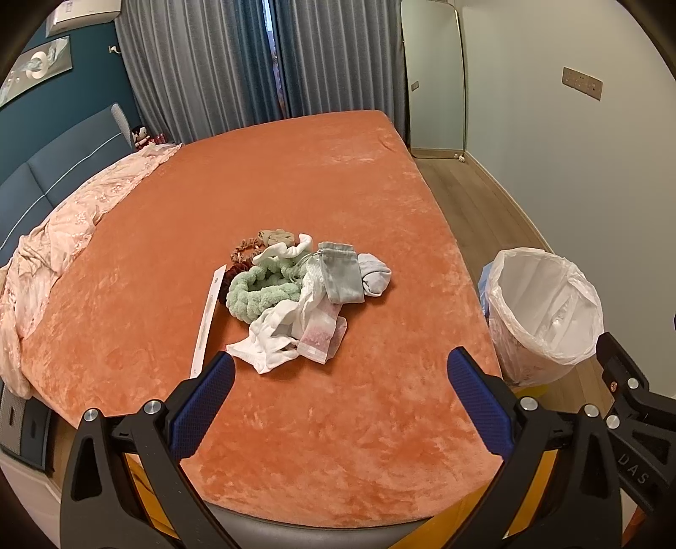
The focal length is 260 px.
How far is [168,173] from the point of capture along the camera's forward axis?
1086 mm

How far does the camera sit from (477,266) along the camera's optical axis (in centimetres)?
108.0

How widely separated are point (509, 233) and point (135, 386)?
5.377 ft

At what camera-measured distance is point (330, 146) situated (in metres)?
0.933

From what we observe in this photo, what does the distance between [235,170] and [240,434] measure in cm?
91.0

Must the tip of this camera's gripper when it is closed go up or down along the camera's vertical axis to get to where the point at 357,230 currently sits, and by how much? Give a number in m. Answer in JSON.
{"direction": "up", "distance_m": 0.127}

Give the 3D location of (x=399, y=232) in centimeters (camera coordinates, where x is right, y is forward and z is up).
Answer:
(12.6, 52.5, 8.6)

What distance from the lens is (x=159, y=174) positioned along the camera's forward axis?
112.6 cm

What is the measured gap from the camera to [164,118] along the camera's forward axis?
5.329 feet

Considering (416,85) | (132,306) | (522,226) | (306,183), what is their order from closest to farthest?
1. (132,306)
2. (306,183)
3. (522,226)
4. (416,85)

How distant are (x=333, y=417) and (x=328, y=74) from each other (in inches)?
82.12

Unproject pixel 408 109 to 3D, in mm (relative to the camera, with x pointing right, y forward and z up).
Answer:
(546, 1707, 1301)

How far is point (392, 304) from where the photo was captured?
407 mm

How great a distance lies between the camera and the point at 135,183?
1.109m

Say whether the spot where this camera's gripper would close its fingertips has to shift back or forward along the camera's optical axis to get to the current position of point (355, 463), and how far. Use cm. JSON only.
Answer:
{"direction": "forward", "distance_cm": 11.9}

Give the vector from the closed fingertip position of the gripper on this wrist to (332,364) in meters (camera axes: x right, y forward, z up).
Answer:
(-0.009, 0.218, -0.091)

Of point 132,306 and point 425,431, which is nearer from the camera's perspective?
point 425,431

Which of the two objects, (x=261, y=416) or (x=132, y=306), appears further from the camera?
(x=132, y=306)

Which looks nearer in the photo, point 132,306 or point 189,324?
point 189,324

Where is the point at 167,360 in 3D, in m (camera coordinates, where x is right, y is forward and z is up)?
(-0.304, 0.368, -0.152)

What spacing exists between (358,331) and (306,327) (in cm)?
8.2

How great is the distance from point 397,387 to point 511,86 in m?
1.699

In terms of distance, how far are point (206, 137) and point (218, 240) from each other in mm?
1893

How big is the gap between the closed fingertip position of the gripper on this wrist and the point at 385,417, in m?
0.220

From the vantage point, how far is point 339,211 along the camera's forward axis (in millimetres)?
602

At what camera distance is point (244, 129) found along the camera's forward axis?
137.8 centimetres

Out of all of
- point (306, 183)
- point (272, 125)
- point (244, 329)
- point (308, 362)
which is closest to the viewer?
point (308, 362)
